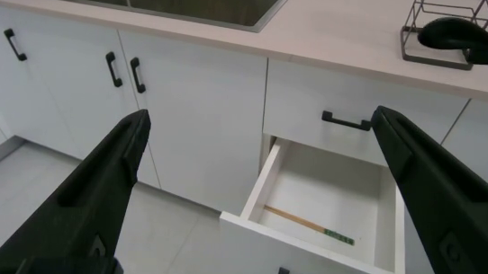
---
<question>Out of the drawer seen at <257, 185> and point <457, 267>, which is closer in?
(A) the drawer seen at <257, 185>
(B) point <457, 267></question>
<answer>B</answer>
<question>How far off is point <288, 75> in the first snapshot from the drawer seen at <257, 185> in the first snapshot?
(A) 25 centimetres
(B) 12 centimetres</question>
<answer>A</answer>
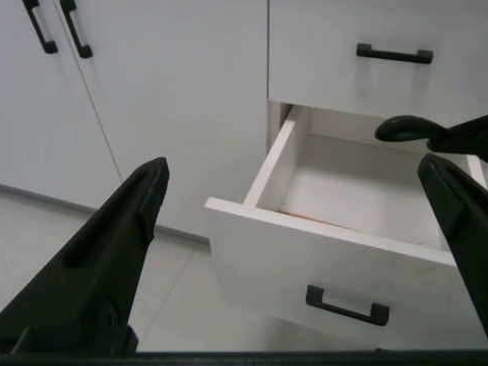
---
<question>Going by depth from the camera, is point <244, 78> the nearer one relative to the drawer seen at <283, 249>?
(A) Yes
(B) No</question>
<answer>B</answer>
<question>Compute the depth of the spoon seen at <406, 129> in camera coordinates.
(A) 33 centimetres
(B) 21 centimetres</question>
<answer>A</answer>
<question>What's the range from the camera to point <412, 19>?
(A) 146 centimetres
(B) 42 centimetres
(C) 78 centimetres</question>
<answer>B</answer>
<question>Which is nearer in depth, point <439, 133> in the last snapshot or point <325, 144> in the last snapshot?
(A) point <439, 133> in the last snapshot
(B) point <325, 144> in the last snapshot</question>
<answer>A</answer>
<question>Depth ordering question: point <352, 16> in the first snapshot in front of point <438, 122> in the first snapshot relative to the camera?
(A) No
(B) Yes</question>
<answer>A</answer>
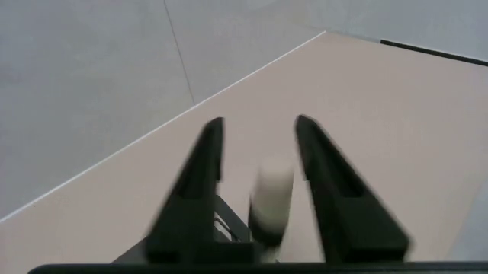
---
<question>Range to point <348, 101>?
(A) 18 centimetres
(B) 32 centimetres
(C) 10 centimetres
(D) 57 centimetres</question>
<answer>D</answer>
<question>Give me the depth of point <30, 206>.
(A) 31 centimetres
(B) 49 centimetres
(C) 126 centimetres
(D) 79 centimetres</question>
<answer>B</answer>
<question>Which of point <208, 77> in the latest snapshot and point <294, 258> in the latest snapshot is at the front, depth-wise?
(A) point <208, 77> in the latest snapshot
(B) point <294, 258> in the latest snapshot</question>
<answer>B</answer>
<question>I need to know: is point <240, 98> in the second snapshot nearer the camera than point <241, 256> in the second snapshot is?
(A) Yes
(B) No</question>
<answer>B</answer>
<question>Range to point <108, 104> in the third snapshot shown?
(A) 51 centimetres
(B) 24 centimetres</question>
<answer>A</answer>
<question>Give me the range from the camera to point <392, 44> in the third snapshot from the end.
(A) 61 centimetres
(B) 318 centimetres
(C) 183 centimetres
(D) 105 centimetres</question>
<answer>A</answer>
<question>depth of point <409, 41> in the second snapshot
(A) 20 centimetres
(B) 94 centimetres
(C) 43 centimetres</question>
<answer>C</answer>
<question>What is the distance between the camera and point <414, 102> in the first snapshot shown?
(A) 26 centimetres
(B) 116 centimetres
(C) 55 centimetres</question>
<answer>C</answer>
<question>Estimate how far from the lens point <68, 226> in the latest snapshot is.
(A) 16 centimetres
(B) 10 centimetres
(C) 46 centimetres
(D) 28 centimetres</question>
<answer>C</answer>
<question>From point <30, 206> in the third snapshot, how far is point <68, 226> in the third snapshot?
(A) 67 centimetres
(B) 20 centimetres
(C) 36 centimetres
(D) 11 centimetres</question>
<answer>D</answer>
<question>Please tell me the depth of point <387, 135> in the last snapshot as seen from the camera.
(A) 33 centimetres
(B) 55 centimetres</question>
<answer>B</answer>
